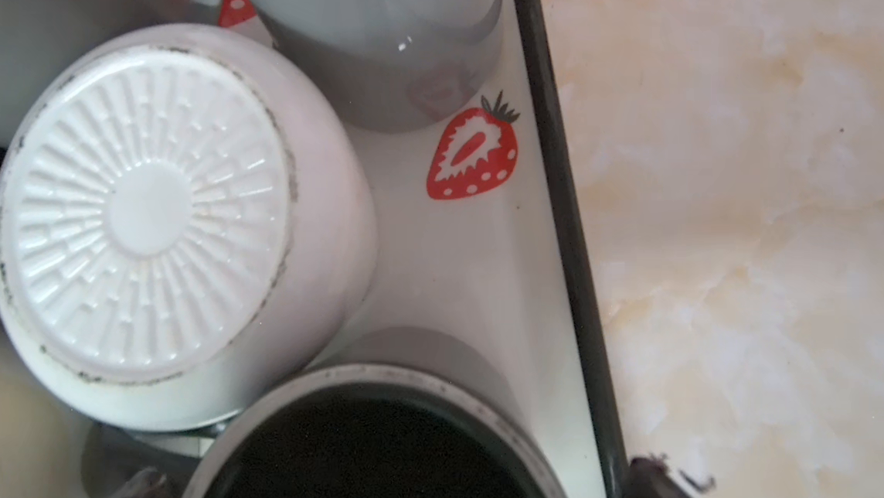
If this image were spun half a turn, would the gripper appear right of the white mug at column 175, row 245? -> no
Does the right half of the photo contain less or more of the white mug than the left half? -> less
